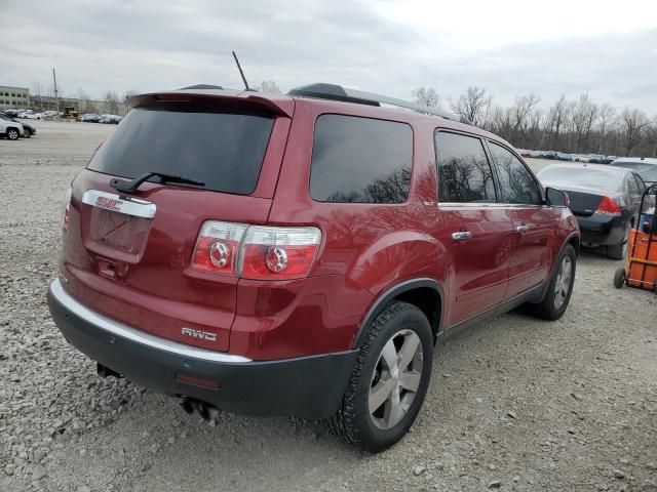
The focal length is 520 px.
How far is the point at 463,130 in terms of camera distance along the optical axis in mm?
3531

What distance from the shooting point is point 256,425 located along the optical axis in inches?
121

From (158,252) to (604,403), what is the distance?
3.11m

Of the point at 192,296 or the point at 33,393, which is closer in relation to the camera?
the point at 192,296

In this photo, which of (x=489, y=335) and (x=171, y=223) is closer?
(x=171, y=223)

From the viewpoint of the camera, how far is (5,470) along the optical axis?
2.55m

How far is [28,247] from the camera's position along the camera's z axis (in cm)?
627

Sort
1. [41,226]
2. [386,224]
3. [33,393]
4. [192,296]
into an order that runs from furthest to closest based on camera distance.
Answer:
[41,226] > [33,393] > [386,224] > [192,296]

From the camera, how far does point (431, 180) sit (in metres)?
3.05

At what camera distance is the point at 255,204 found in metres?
2.18

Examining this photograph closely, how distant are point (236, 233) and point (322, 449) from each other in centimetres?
143

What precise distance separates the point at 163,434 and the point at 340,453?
99 cm

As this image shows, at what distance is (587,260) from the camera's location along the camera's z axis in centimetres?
851

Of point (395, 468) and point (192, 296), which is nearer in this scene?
point (192, 296)

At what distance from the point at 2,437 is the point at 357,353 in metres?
1.96

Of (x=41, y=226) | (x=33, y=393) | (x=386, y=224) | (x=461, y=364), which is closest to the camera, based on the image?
(x=386, y=224)

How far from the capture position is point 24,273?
209 inches

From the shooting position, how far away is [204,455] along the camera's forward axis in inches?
110

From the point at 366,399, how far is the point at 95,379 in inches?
74.6

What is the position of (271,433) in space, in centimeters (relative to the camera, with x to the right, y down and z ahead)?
(-33, 108, 303)

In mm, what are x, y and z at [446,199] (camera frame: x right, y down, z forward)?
(709, -282, 3158)

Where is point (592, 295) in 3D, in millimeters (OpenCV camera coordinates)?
(3208, 604, 6355)

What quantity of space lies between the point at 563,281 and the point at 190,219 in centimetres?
426
